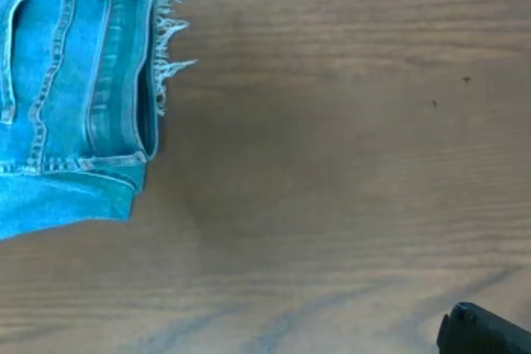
- fingertips → the jeans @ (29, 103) (mm): 338
